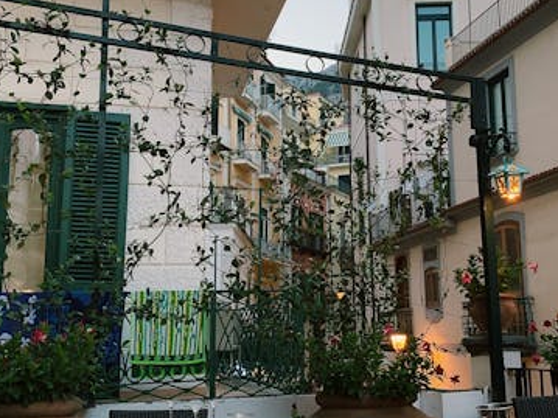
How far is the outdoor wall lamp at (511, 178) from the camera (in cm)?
540.6
